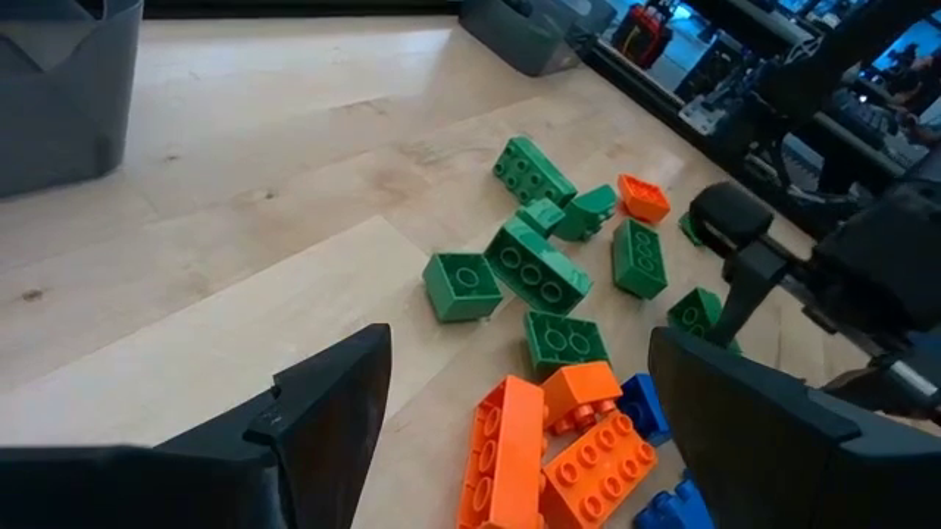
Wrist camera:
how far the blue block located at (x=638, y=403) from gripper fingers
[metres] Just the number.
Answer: 0.166
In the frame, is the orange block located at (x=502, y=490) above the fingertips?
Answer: no
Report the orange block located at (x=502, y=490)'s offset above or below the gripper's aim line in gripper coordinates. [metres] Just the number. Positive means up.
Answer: -0.082
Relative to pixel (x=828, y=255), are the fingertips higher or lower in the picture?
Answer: lower
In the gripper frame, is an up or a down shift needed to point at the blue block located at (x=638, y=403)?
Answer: down
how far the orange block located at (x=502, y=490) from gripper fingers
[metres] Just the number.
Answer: 0.092
